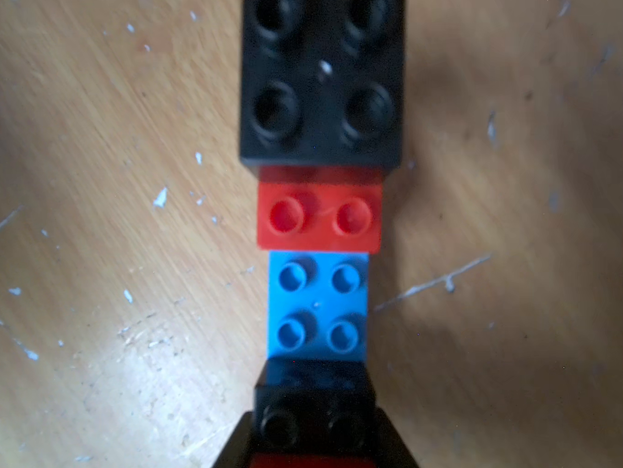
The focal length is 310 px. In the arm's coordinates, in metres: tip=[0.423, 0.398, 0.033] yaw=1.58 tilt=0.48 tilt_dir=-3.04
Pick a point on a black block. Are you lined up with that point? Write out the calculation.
Black block: pixel (334, 399)
Going straight down, the gripper lands at: (305, 427)
Gap right in the image ≈ 0.008 m
Gap up in the image ≈ 0.017 m
Image right, in the arm's axes = (cos(yaw), sin(yaw)) = (cos(1.58), sin(1.58)) = (-0.009, 1.000)
Image up, in the arm's axes = (-sin(yaw), cos(yaw)) = (-1.000, -0.009)
Move = gap right × image right + gap up × image up = 0.008 × (-0.009, 1.000) + 0.017 × (-1.000, -0.009) = (-0.017, 0.008) m
Goal = tip + move = (0.423, 0.398) + (-0.017, 0.008) = (0.406, 0.406) m
Length of the move = √((-0.017)² + 0.008²) = 0.019 m
Lined up (within 0.02 m)? 0.019 < 0.02, so yes
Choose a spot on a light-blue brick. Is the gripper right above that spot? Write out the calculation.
Light-blue brick: pixel (316, 281)
Going straight down, the gripper lands at: (305, 427)
Gap right in the image ≈ 0.003 m
Gap up in the image ≈ 0.043 m
Image right, in the arm's axes = (cos(yaw), sin(yaw)) = (cos(1.58), sin(1.58)) = (-0.009, 1.000)
Image up, in the arm's axes = (-sin(yaw), cos(yaw)) = (-1.000, -0.009)
Move = gap right × image right + gap up × image up = 0.003 × (-0.009, 1.000) + 0.043 × (-1.000, -0.009) = (-0.043, 0.003) m
Goal = tip + move = (0.423, 0.398) + (-0.043, 0.003) = (0.380, 0.401) m
Length of the move = √((-0.043)² + 0.003²) = 0.043 m
Lined up (within 0.02 m)? 0.043 ≥ 0.02, so no
